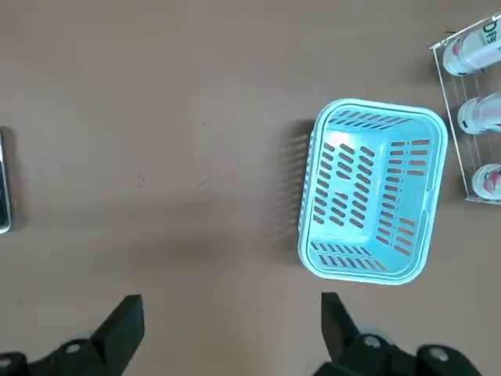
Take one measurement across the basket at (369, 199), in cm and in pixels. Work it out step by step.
Actual span ~ 27.6 cm
Edge pixels: (354, 281), (384, 103)
Span in pixels = sqrt((384 - 354)**2 + (281 - 103)**2) = 181 px
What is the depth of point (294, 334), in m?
0.632
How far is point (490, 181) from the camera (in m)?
0.545
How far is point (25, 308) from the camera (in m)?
0.612
